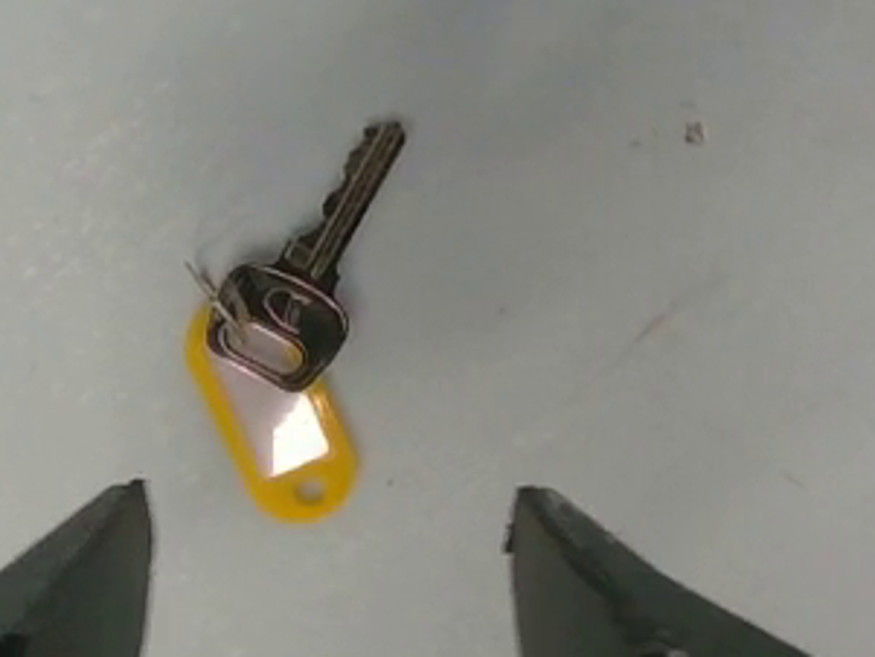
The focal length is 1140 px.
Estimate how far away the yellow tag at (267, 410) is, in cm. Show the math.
Physical size ≈ 2.3 cm
Edges: (222, 433), (323, 382)
Size in pixels = √((323 − 222)² + (433 − 382)²) = 113 px
Depth = focal length × physical size / size in pixels = 1140 × 2.3 / 113 = 23.2 cm
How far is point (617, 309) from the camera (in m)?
0.218
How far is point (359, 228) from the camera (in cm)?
21.1
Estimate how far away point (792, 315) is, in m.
0.219
